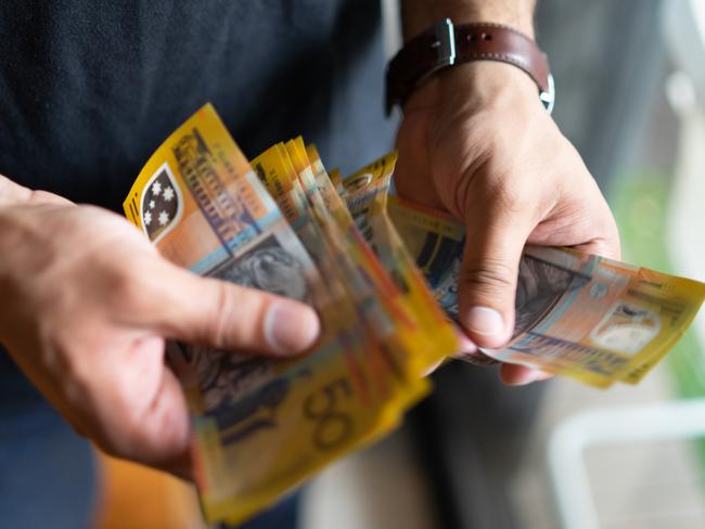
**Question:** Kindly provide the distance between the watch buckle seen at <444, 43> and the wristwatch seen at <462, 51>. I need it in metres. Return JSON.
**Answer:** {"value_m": 0.009}

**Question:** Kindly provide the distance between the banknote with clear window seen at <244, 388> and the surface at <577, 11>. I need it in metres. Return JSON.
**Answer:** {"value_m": 0.347}

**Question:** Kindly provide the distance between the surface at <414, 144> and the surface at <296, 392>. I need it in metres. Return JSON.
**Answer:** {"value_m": 0.159}

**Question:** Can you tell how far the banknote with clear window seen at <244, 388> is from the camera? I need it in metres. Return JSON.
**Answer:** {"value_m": 0.385}

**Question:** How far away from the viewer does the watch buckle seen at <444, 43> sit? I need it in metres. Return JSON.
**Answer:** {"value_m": 0.467}

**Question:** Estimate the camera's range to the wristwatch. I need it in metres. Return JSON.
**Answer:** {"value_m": 0.467}

